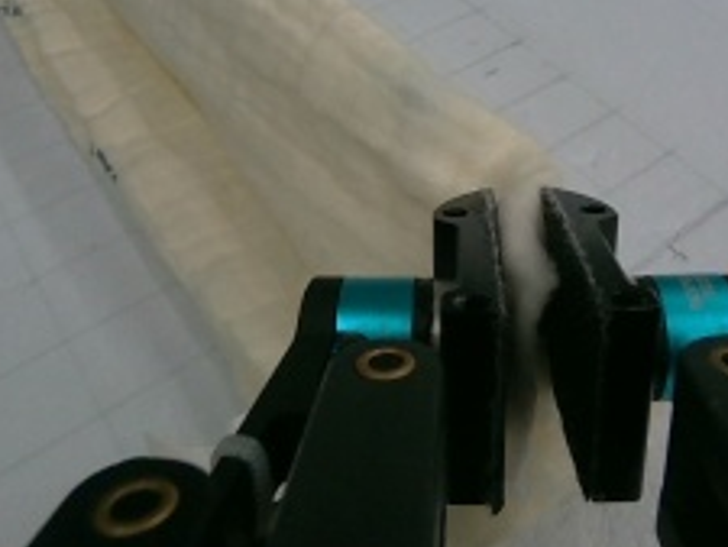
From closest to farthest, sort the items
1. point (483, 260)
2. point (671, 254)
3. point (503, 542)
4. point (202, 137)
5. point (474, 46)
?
1. point (483, 260)
2. point (503, 542)
3. point (671, 254)
4. point (202, 137)
5. point (474, 46)

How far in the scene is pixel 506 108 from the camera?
0.611 ft

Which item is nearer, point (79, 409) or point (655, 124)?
point (79, 409)

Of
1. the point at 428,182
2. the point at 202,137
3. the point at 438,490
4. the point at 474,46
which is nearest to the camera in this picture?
the point at 438,490

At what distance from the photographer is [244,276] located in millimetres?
150

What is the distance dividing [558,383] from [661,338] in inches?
0.70

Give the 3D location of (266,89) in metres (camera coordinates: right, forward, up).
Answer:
(-0.022, 0.160, 0.042)

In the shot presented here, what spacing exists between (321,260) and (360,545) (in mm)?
101

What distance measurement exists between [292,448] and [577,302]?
0.04 m

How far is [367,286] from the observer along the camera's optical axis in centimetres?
8.6

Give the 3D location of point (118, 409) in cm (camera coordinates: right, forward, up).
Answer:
(-4.7, 14.3, -2.6)

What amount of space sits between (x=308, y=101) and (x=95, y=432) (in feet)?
0.26

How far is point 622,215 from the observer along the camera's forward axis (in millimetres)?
163

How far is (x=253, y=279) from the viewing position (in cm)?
14.9

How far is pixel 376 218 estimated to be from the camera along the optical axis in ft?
0.47

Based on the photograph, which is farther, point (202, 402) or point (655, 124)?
point (655, 124)

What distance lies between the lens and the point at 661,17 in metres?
0.21

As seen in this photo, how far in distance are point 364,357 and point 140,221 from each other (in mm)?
114

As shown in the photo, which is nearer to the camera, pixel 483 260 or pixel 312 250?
pixel 483 260

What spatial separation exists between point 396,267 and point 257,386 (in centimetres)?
3.5

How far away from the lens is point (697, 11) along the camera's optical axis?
20.9 centimetres

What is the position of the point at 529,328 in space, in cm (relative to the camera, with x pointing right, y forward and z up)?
(2.3, 9.6, -0.8)

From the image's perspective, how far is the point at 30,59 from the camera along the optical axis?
0.679 ft
